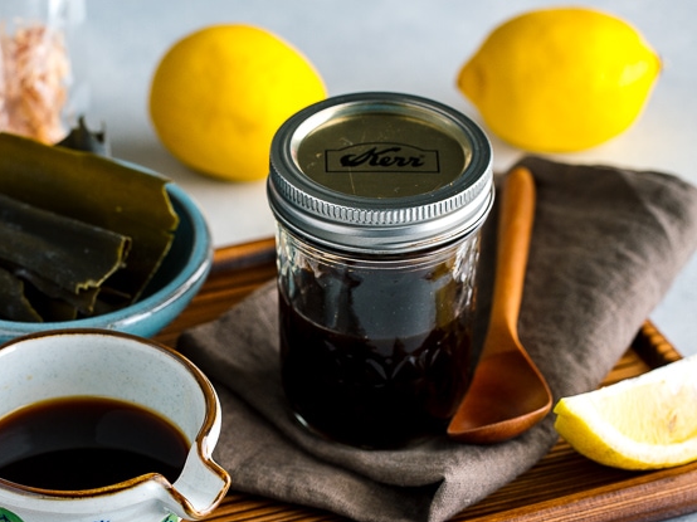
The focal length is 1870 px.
Real size comparison: the glass mason jar versus the whole lemon seen at (560, 78). Which is bigger? The glass mason jar.
What's the whole lemon seen at (560, 78)'s width? Approx. 6.2cm.
I'd like to know the width of the metal jar lid. Approx. 7.2cm.
The glass mason jar width? Approx. 6.7cm.
